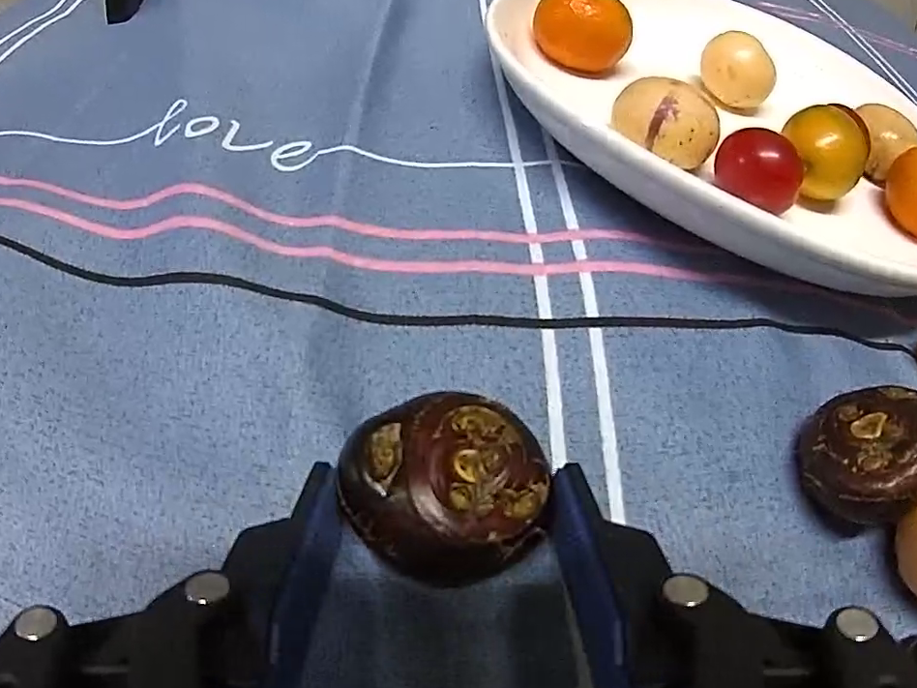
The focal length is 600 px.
Does the width of the dark brown round fruit @ (x=441, y=481) exceed 0.06 m? Answer yes or no. -> no
What's the 3D distance the red cherry tomato @ (x=758, y=166) to the dark brown round fruit @ (x=441, y=481)? (Unit: m) Roughly is fine. -> Straight line: 0.15 m.
Please tell me whether the white plate @ (x=662, y=10) or the red cherry tomato @ (x=758, y=166) is farther from the camera. -> The white plate is further.
what is distance of the dark brown round fruit @ (x=441, y=481) to the camera
(Unit: m) Roughly is fine. -> I'd estimate 0.11 m.
